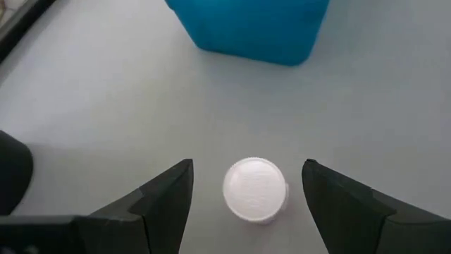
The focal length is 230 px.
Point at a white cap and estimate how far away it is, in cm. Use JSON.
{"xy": [254, 187], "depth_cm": 8.9}
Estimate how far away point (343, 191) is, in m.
0.074
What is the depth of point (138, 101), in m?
0.197
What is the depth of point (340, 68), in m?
0.175
